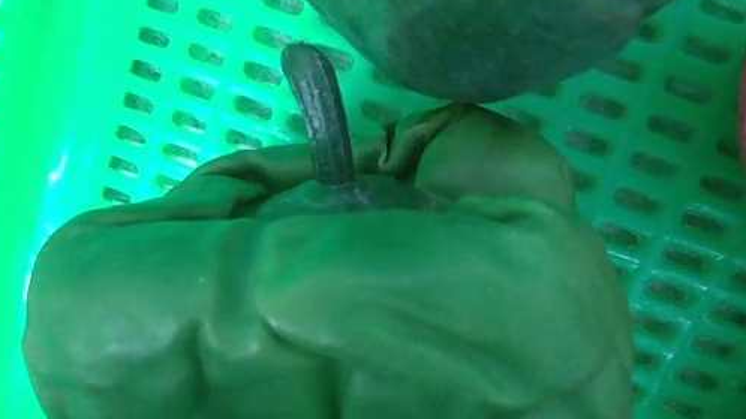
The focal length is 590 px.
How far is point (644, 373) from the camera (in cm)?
11.9
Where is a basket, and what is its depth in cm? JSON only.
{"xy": [62, 36], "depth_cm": 13.5}
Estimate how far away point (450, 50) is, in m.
0.077
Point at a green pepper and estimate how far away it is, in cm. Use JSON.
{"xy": [373, 395], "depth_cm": 5.6}
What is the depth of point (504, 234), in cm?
6.1
